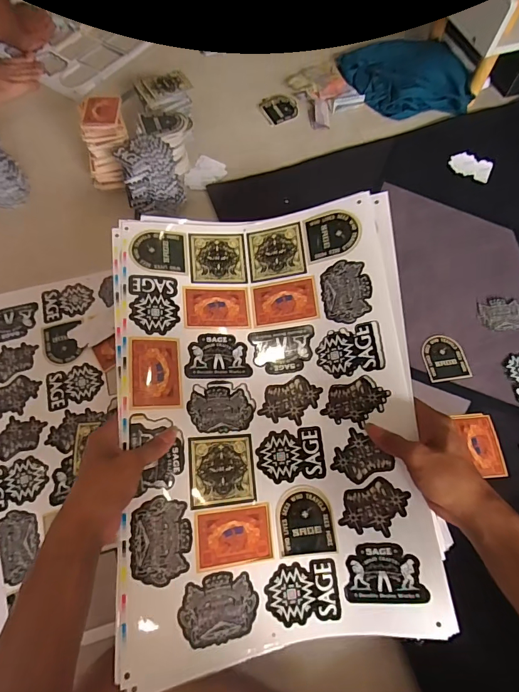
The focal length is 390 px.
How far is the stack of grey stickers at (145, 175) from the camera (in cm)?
63.5
